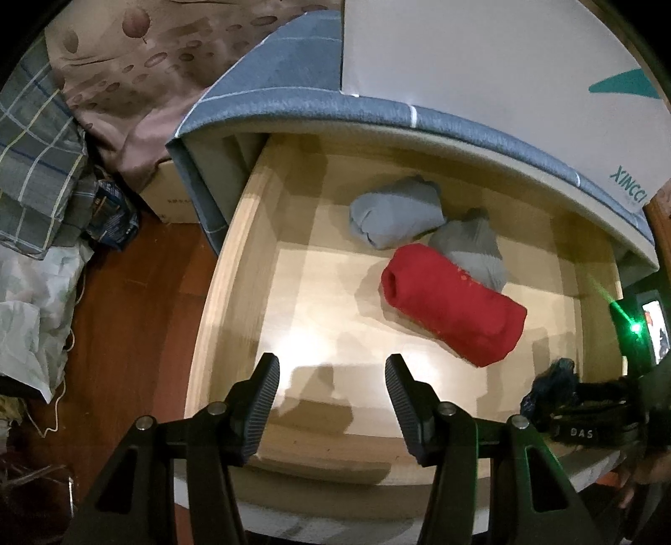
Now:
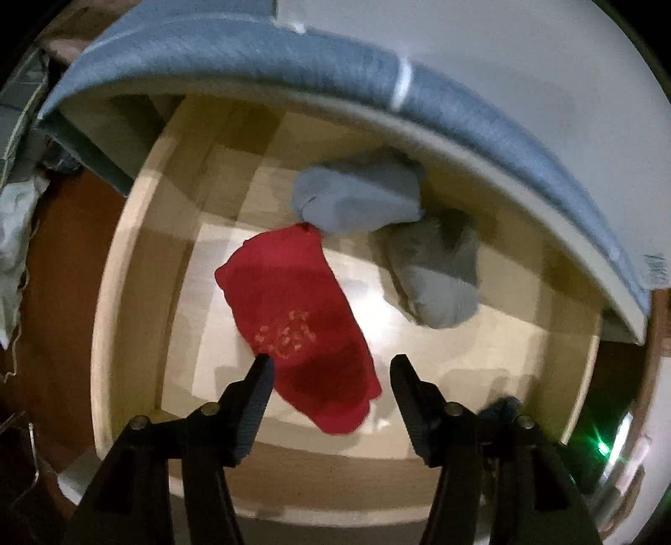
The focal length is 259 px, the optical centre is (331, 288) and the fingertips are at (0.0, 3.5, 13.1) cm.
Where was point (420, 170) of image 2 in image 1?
[437, 187]
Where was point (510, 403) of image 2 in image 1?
[562, 364]
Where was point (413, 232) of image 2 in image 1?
[443, 231]
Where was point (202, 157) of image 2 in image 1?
[278, 196]
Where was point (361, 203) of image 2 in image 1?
[403, 211]
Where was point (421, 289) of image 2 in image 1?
[461, 266]
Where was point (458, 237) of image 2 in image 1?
[477, 226]
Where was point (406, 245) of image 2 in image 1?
[441, 241]
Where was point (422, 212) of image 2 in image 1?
[446, 218]
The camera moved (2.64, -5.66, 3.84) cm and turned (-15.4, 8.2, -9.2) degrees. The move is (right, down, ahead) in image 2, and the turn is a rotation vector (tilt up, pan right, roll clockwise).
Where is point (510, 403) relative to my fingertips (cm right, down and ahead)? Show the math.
Match in image 1: (562, 364)
Lens distortion: too large to triangulate
Estimated depth ≈ 21.2 cm
Right of the camera ≈ 19.5 cm
Down from the camera ≈ 12.6 cm
From the fingertips = (right, down, depth) − fingertips = (19.5, 12.6, 21.2) − (0.0, 3.5, 13.1) = (19.5, 9.1, 8.1) cm
Is that point where the fingertips would close? no
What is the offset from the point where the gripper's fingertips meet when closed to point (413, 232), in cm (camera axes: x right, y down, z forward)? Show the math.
Match in image 1: (443, 231)
Lens distortion: small
Without the rotation = (443, 231) rotated by (15.4, -8.2, 9.2) degrees = (423, 174)
Parallax in y = 174 − 232 = -58 px
Pixels from centre = 174 − 288 = -114 px
Depth = (focal length × move down − pixels from centre × move ahead) / parallax = (259 × (-5.66) − (-114) × 3.84) / (-58) = (-1465.94 − (-437.76)) / (-58) = -1028.18 / (-58) = 17.7 cm
Right of the camera ≈ 5.9 cm
Down from the camera ≈ -4.1 cm
From the fingertips = (right, down, depth) − fingertips = (5.9, -4.1, 17.7) − (0.0, 3.5, 13.1) = (5.9, -7.6, 4.6) cm
Is that point where the fingertips would close? no
